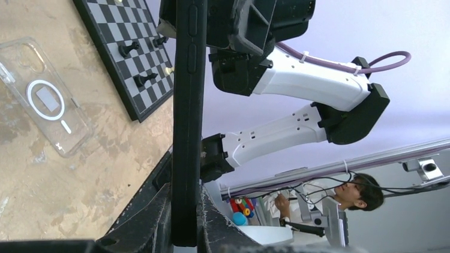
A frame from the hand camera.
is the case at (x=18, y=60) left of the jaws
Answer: Yes
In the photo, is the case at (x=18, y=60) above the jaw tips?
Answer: Yes.
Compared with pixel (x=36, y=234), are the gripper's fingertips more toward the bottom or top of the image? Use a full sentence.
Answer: The gripper's fingertips are closer to the top edge than pixel (x=36, y=234).
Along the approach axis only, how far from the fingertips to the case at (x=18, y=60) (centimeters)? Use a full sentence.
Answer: Measured along the approach axis, the fingertips are short of the case at (x=18, y=60) by 20.7 cm.
